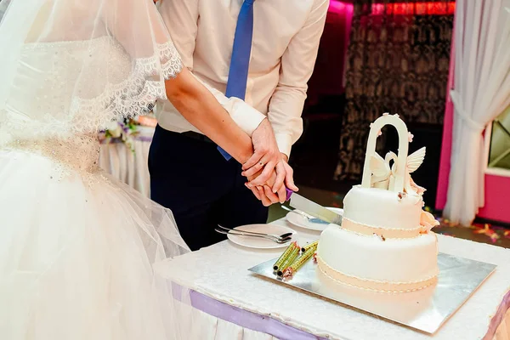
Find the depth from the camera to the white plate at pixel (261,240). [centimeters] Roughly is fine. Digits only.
210
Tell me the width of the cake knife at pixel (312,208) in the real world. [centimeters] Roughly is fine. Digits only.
3
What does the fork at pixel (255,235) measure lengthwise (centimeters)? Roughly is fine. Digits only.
21
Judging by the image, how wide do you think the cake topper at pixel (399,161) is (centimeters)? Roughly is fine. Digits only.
15
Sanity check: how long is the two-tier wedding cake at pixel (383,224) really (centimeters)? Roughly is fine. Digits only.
42
